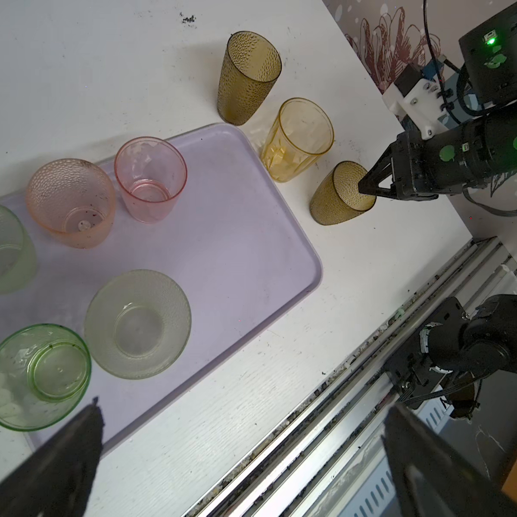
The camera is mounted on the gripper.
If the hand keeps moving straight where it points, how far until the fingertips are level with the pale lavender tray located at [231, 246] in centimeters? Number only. 29.7
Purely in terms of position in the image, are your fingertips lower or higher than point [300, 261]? lower
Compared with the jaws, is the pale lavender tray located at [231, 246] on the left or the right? left
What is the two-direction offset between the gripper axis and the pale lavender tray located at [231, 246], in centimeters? left: 1.1, down: 8.4
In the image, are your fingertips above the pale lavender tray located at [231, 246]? no
